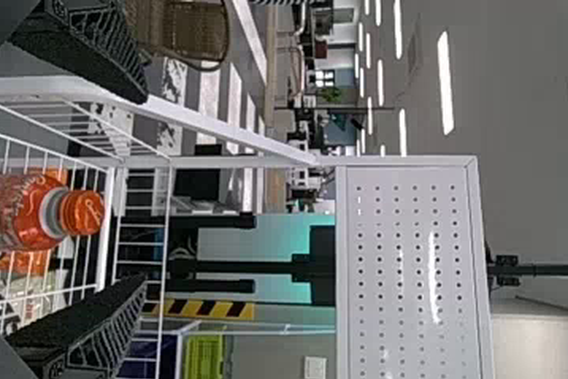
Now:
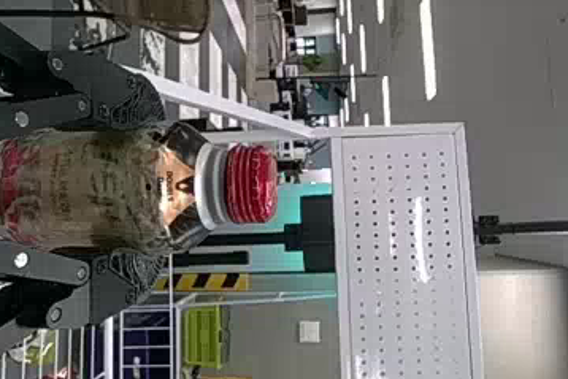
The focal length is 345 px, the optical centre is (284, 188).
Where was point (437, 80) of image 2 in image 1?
[454, 115]
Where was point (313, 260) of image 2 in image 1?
[320, 293]
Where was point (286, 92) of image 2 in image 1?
[303, 122]
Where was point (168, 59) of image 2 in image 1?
[189, 86]
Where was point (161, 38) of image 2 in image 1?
[183, 67]
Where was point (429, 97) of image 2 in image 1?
[446, 131]
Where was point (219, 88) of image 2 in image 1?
[237, 115]
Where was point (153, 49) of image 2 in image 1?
[174, 77]
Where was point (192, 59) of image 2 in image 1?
[212, 87]
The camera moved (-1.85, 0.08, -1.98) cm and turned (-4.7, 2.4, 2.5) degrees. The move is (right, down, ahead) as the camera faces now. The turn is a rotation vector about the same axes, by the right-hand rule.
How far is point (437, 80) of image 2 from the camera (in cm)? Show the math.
Same point in image 1: (454, 115)
Lens distortion: small
With the camera's turn undone = (454, 115) rotated by (4.7, -2.4, -2.5) degrees = (436, 79)
Shift in x = 436 - 437 = -1 px, too small to triangulate
Depth: about 385.1 cm
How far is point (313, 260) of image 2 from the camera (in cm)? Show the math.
Same point in image 1: (320, 293)
Lens distortion: small
With the camera's turn undone = (320, 293) rotated by (4.7, -2.4, -2.5) degrees = (309, 261)
Shift in x = 309 - 313 = -4 px, too small to triangulate
Depth: about 143.1 cm
